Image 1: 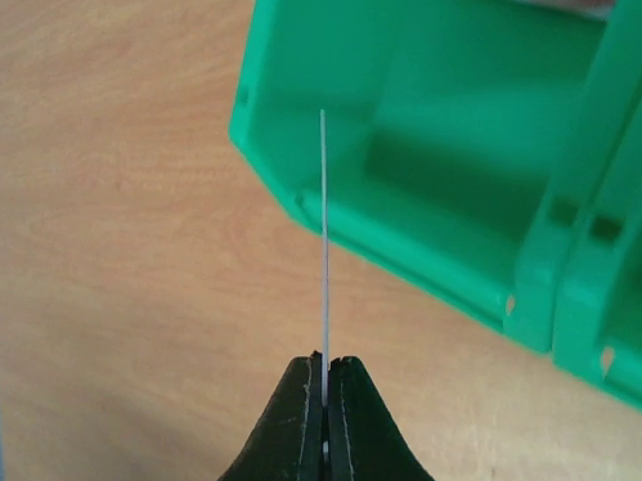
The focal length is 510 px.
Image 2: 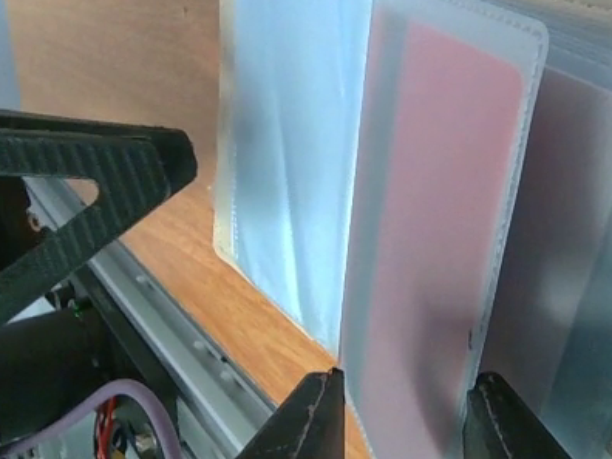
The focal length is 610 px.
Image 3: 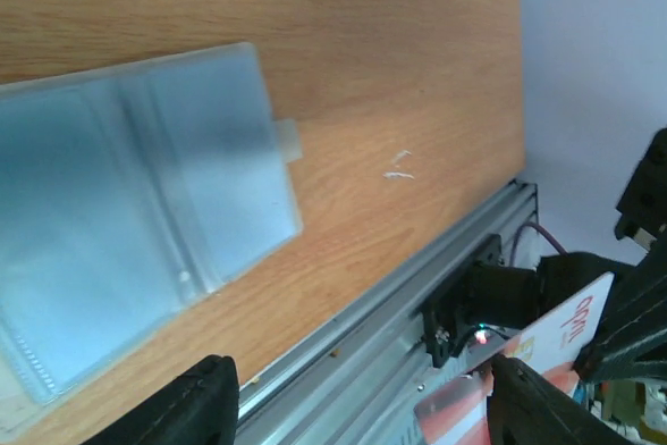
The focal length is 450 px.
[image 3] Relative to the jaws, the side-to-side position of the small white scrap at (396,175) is one inch to the right.
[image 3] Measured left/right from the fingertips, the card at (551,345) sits two inches to the right.
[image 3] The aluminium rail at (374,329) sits ten inches from the gripper's fingertips.
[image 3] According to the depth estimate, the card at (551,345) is four inches from the camera.
